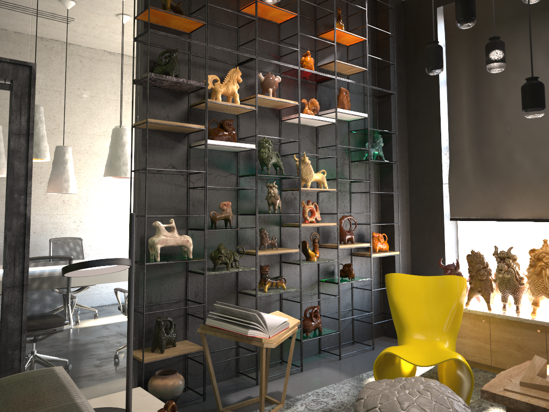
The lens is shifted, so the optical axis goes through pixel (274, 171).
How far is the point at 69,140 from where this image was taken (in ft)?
11.0

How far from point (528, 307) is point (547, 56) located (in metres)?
2.33

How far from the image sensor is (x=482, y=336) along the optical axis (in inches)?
164

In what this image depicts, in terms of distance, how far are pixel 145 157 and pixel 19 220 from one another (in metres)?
0.97

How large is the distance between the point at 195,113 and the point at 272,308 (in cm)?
189

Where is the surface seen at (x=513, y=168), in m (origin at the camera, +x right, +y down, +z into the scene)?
(2.33, -0.03, 4.62)

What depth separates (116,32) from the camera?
3643 mm

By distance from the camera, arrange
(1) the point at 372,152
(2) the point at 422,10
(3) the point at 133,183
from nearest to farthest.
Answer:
(3) the point at 133,183 → (1) the point at 372,152 → (2) the point at 422,10

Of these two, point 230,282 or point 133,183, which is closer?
point 133,183

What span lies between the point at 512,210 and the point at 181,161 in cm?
320

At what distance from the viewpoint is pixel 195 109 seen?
397 cm

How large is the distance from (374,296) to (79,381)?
3185mm

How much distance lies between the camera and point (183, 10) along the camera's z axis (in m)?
3.71

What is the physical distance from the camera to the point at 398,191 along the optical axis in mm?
5269

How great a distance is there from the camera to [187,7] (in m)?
3.99

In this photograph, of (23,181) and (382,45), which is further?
(382,45)

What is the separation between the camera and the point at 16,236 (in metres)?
3.11

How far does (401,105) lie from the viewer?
18.2 feet

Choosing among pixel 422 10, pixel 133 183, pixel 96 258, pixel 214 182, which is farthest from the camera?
pixel 422 10

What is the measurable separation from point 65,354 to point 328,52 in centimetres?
371

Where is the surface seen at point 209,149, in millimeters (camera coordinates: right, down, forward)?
(-554, -184, 4036)

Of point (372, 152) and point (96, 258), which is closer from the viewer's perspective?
point (96, 258)

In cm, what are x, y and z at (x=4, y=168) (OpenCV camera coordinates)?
(-177, -2, 312)
